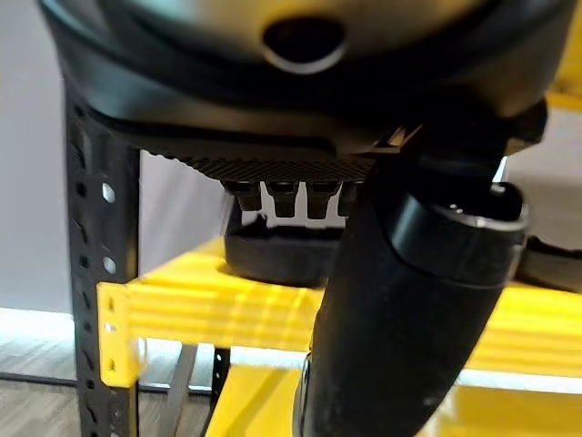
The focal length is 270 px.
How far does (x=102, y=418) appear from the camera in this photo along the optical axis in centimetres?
31.4

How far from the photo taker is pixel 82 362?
11.89 inches

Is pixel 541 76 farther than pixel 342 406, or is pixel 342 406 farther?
pixel 342 406

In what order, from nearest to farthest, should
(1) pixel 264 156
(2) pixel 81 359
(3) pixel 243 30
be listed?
(3) pixel 243 30 < (1) pixel 264 156 < (2) pixel 81 359

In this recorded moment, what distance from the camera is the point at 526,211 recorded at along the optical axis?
63 millimetres

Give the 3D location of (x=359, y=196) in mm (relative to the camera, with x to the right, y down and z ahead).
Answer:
(15, -10, 76)

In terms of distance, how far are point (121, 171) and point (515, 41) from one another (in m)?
0.302

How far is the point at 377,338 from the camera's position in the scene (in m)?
0.079

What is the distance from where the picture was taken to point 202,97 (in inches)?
2.07

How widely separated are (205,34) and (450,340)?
0.086 m

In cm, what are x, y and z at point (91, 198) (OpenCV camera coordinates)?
(-21.0, -3.3, 27.2)

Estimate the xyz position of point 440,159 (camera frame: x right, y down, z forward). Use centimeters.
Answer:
(3.0, -1.6, 6.1)

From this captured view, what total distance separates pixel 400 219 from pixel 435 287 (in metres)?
0.019

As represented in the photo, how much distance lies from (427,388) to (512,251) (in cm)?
4.4

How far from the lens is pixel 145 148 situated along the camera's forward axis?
6.6cm

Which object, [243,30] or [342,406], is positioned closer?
[243,30]

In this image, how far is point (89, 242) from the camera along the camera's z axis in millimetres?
278

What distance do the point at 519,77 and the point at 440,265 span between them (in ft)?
0.133

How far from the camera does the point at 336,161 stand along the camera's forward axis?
72 millimetres

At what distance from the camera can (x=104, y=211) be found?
0.888 feet

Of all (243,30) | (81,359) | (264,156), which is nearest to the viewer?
(243,30)

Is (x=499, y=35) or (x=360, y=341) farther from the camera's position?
(x=360, y=341)

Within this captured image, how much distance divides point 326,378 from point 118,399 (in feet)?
1.070
